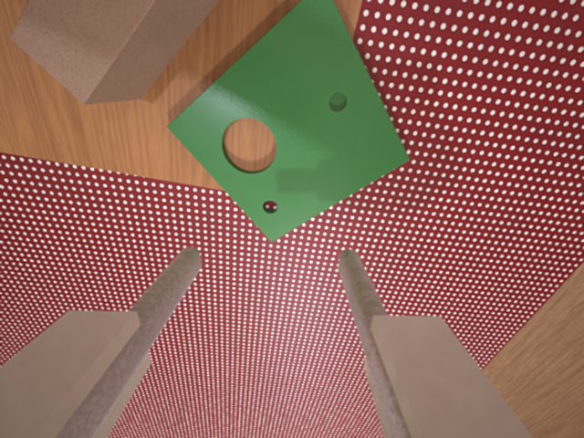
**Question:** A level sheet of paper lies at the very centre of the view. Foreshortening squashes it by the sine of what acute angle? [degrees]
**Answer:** Around 61 deg.

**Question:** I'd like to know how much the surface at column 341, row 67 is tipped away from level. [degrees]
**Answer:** Around 0 deg.

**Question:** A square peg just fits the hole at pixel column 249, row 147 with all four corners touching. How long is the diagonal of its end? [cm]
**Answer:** Around 5.2 cm.

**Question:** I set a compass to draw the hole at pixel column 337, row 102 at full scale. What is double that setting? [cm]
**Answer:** Around 1.5 cm.

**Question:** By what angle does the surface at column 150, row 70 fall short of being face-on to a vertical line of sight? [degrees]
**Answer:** Around 90 deg.

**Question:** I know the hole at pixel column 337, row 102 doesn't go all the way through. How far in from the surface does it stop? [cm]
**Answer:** Around 0.4 cm.

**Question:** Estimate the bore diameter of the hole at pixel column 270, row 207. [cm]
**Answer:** Around 1.6 cm.

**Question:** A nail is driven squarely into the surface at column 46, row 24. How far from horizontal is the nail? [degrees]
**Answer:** Around 90 deg.

